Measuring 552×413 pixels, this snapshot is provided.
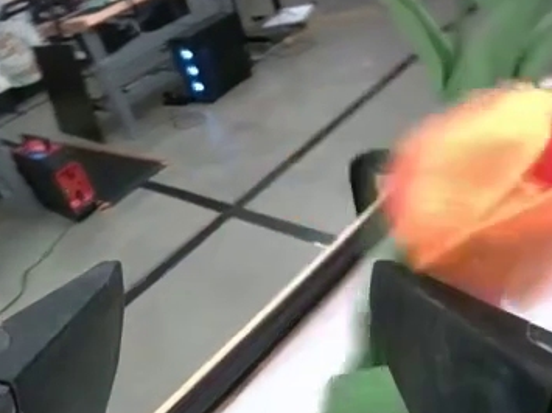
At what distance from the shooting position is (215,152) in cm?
286.9

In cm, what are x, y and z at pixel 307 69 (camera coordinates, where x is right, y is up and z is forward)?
(20.3, 95.7, 355.5)

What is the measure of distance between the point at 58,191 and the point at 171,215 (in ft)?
2.134

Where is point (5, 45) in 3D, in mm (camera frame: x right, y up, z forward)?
(-2674, 1598, 4615)

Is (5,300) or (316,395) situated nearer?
(316,395)

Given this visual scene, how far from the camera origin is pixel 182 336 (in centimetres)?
172.4

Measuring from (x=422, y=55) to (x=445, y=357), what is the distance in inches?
8.76

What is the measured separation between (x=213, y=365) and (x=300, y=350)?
0.261 feet

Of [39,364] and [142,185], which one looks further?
[142,185]

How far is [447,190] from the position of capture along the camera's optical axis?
0.328ft

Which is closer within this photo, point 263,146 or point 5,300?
point 5,300

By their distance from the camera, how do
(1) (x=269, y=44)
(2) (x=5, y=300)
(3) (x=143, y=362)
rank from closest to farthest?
(3) (x=143, y=362) → (2) (x=5, y=300) → (1) (x=269, y=44)

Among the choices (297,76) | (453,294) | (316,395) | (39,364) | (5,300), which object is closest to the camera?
(39,364)

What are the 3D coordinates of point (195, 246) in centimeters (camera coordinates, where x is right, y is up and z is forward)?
(-35.3, -17.1, 215.0)

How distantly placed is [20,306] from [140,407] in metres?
0.934

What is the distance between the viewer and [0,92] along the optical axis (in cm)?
470.4

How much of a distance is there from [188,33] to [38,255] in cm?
179.4

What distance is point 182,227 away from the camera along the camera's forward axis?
7.562 ft

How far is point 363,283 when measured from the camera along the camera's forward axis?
0.508 meters

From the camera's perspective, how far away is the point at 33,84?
4.929 meters

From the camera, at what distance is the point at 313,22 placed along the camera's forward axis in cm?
439.8

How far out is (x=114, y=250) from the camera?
7.480ft

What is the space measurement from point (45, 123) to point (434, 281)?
14.959 ft
